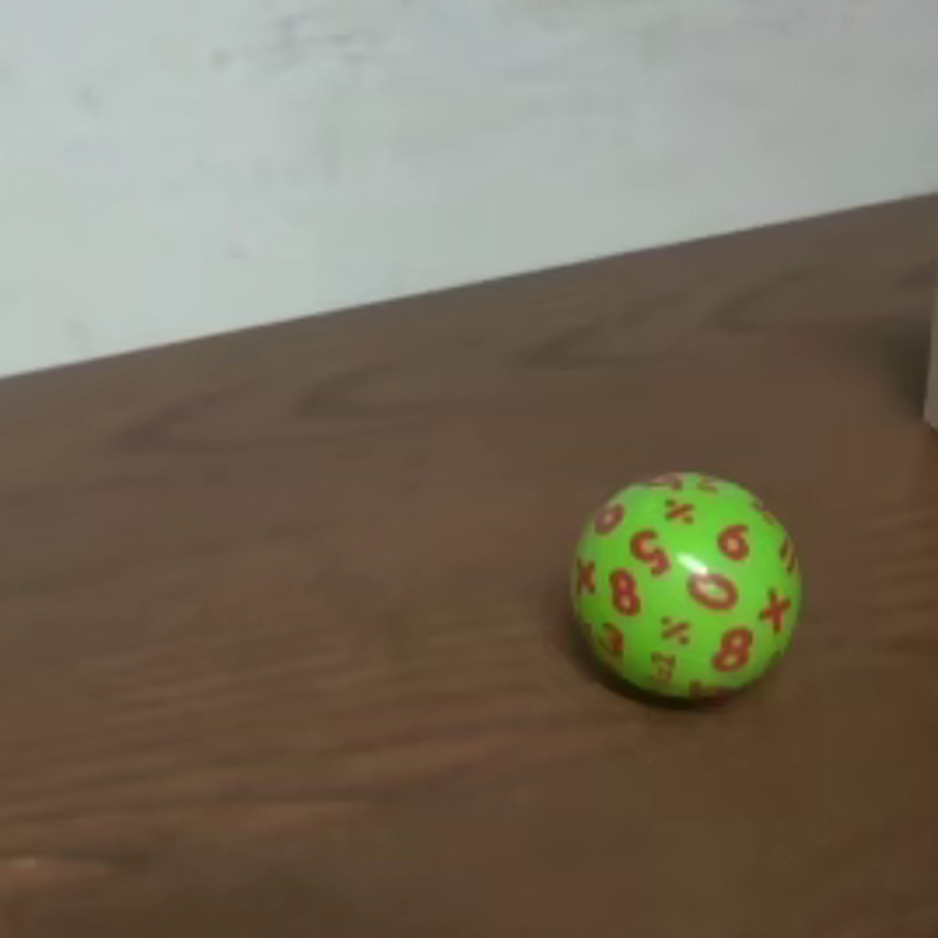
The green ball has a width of 2.5 inches.
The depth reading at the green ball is 12.2 inches.
